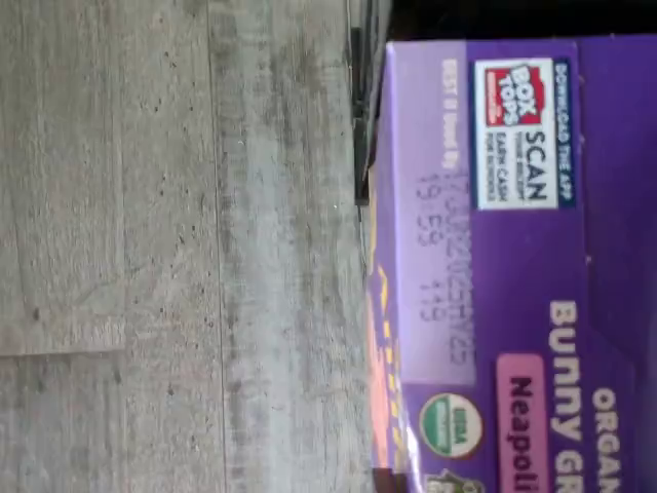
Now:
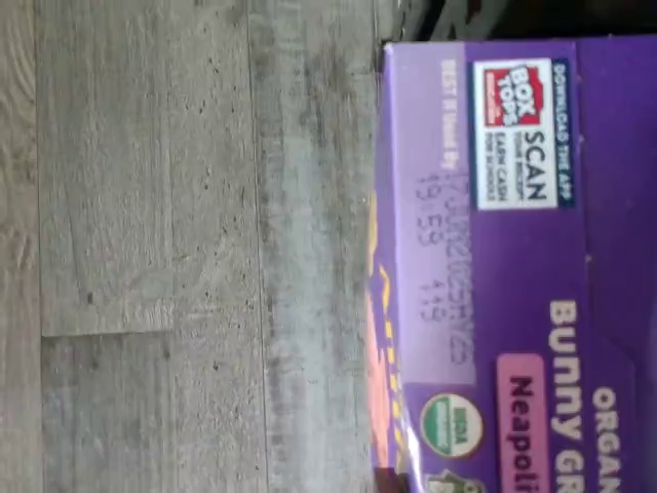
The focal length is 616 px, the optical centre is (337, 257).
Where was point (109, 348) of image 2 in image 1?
[56, 369]
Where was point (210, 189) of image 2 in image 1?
[167, 195]
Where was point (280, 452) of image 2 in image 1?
[241, 486]
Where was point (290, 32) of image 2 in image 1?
[254, 22]
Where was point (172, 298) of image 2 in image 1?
[124, 315]
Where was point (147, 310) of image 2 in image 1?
[96, 328]
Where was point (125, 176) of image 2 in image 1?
[74, 181]
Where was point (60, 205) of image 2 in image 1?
[5, 214]
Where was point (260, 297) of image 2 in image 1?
[220, 313]
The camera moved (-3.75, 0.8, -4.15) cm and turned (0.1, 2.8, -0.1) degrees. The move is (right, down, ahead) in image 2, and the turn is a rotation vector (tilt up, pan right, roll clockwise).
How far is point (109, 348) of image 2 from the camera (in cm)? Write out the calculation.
Match in image 1: (56, 369)
Lens distortion: small
Corrected for the turn = (56, 369) rotated by (-0.1, -2.8, 0.1) degrees = (18, 372)
Disparity in x = 18 - 109 = -91 px
Pixels from centre = 18 - 337 = -319 px
Depth = (focal length * move right - pixels from centre * move ahead) / disparity = (616 * (-3.75) - (-319) * (-4.15)) / (-91) = (-2310 - 1323.85) / (-91) = -3633.85 / (-91) = 39.9 cm
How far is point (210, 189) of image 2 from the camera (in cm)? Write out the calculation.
Match in image 1: (167, 195)
Lens distortion: small
Corrected for the turn = (167, 195) rotated by (-0.1, -2.8, 0.1) degrees = (134, 195)
Disparity in x = 134 - 210 = -76 px
Pixels from centre = 134 - 337 = -203 px
Depth = (focal length * move right - pixels from centre * move ahead) / disparity = (616 * (-3.75) - (-203) * (-4.15)) / (-76) = (-2310 - 842.45) / (-76) = -3152.45 / (-76) = 41.5 cm
